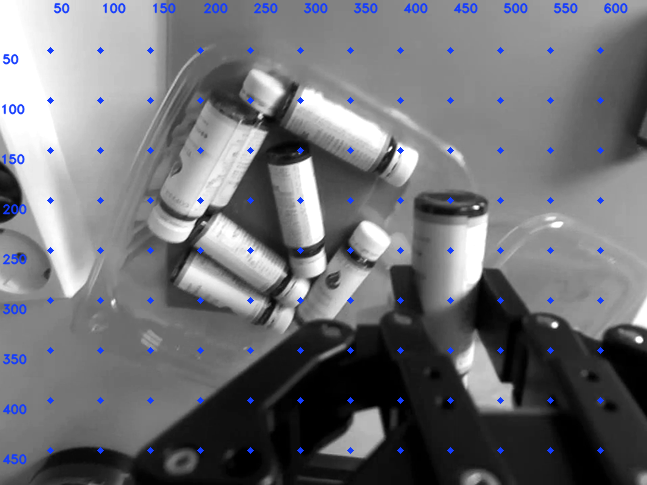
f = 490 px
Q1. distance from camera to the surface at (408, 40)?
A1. Depth: 25.7 cm.

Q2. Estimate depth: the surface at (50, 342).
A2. Close to 35.4 cm.

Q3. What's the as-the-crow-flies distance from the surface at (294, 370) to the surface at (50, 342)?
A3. Roughly 31.1 cm.

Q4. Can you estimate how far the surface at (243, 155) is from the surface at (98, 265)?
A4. About 13.5 cm, straight-line.

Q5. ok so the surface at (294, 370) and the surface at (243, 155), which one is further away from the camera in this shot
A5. The farther one is the surface at (243, 155).

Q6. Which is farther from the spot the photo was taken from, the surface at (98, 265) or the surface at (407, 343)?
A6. Probably the surface at (98, 265).

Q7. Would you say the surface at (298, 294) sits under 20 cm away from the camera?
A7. No

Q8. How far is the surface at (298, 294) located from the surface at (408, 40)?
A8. Around 16.0 cm, point to point.

